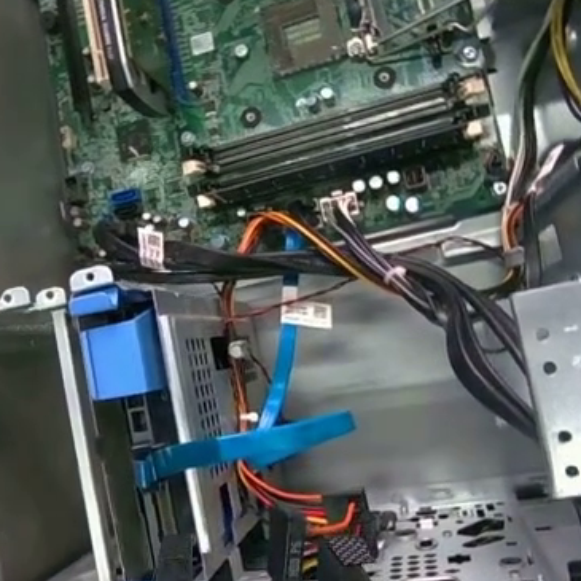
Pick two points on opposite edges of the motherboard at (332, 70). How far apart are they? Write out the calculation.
Physical size: about 25.0 cm
Edges: (57, 98), (483, 56)
Size in the image = sqrt((483 - 57)^2 + (98 - 56)^2) = 428 px
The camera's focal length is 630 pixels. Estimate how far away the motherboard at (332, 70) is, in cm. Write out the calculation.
Depth = focal length * physical size / size in the image = 630 * 25.0 / 428 = 36.8 cm
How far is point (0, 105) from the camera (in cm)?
33.8
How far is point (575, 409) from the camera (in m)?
0.181
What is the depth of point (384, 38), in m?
0.329
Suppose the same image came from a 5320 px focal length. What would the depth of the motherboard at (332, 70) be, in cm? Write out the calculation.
Depth = focal length * physical size / size in the image = 5320 * 25.0 / 428 = 310.7 cm
